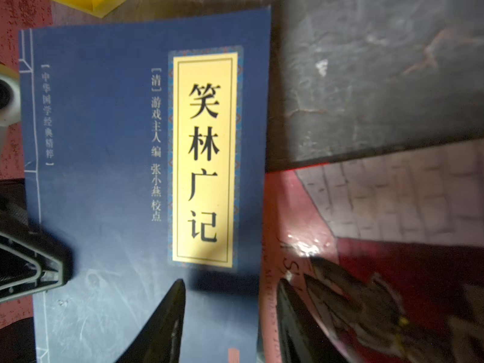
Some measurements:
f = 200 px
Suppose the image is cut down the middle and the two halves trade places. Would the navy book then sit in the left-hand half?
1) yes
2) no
2
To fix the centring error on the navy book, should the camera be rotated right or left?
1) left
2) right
1
